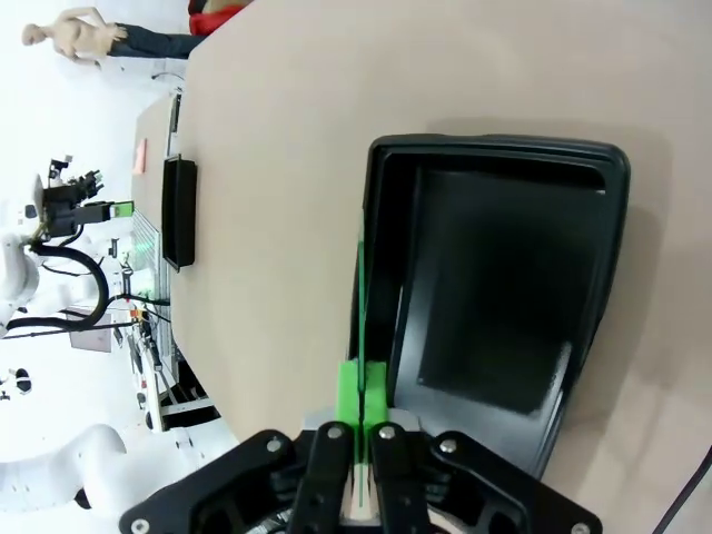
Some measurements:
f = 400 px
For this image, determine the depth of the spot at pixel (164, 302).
~162.0 cm

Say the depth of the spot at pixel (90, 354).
~256.3 cm

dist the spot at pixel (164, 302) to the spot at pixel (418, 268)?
~165.2 cm

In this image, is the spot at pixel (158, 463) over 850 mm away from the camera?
no

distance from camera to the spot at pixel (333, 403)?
~32.0 cm

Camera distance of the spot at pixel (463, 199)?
~20.4 cm

